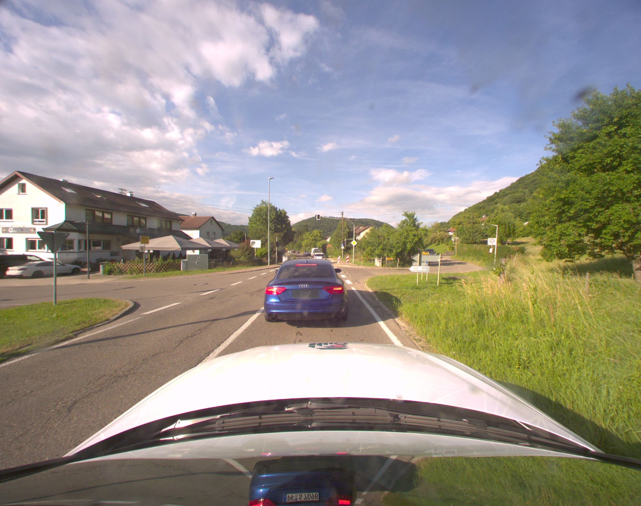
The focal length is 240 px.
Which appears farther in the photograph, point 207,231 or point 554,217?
point 207,231

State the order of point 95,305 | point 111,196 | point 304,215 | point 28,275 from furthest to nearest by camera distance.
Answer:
point 304,215, point 111,196, point 28,275, point 95,305

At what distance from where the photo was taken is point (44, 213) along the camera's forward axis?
2675 cm

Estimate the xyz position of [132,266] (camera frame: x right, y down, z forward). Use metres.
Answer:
(-17.75, 1.33, 22.13)

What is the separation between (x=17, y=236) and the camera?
993 inches

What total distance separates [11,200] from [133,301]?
3184 cm

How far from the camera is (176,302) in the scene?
8239 mm

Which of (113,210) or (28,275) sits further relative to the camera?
(113,210)

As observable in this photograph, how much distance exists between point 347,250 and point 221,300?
153 ft

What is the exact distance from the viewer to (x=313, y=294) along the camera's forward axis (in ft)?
15.5

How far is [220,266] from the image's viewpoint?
88.4 ft

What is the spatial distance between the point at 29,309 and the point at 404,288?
12851 mm

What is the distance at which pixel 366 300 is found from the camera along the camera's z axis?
769 cm

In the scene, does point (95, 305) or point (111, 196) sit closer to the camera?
point (95, 305)

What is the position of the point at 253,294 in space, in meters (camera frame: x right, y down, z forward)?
(-2.70, 1.61, 9.09)

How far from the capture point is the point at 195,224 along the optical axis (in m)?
49.2

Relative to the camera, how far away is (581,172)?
1013 cm

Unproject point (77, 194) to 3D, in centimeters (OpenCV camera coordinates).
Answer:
(-2827, -641, 2735)

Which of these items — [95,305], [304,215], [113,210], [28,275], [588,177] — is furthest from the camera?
[304,215]

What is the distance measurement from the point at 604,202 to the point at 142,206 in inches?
1831

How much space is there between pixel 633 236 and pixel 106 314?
16901 millimetres

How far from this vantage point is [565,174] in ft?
31.1

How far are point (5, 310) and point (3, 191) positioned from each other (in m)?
30.5
